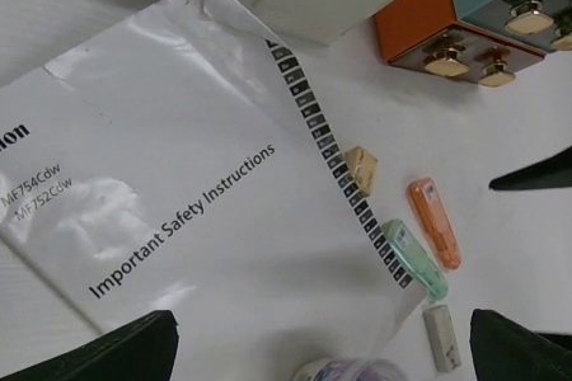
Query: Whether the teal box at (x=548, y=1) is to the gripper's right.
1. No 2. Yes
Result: 2
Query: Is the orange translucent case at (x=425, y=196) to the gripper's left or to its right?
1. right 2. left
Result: 1
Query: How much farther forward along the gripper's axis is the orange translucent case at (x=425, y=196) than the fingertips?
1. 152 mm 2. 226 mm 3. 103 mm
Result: 2
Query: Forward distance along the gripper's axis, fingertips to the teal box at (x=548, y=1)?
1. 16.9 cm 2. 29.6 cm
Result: 2
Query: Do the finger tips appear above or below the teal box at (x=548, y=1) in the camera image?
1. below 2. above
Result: 1
